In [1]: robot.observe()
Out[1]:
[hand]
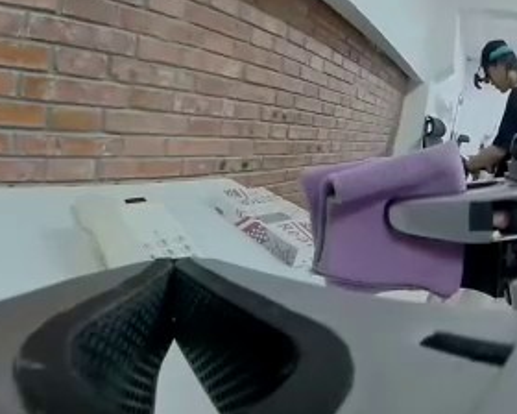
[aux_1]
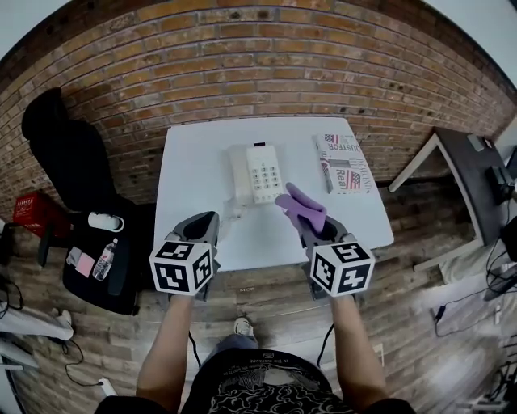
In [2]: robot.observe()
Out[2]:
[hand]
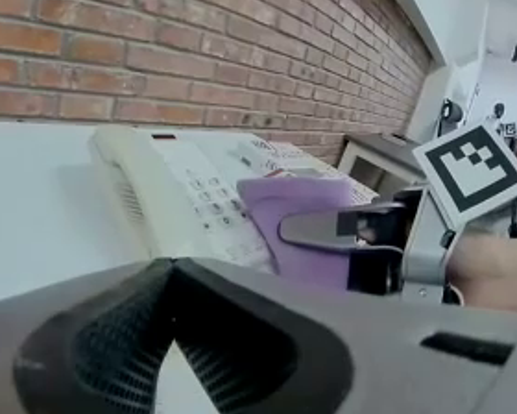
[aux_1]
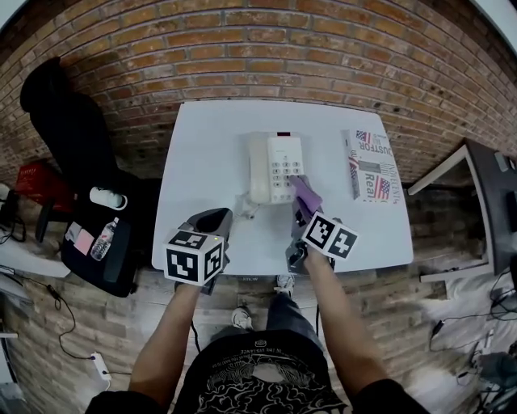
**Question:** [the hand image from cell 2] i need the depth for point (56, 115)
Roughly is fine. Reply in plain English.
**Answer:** The distance between the lens and point (56, 115) is 0.41 m.

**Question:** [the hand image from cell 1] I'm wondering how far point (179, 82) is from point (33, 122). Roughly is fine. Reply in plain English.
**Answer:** The vector from point (33, 122) to point (179, 82) has a length of 0.37 m.

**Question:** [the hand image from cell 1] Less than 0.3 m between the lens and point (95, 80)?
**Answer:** Nope.

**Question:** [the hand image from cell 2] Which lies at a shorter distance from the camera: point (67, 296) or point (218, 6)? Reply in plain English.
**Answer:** Between point (67, 296) and point (218, 6), the one more in the foreground is point (67, 296).

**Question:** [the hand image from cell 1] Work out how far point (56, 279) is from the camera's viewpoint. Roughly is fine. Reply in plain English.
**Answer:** Point (56, 279) is at a depth of 0.30 m.

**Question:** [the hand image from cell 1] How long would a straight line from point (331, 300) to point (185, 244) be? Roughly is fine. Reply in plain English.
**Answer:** Between point (331, 300) and point (185, 244), the distance is 0.33 m.

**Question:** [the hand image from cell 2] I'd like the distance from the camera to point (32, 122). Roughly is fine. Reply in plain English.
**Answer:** In camera coordinates, point (32, 122) has a depth of 0.38 m.

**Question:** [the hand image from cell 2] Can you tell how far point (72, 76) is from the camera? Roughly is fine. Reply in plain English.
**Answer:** The camera sees point (72, 76) at a depth of 0.39 m.

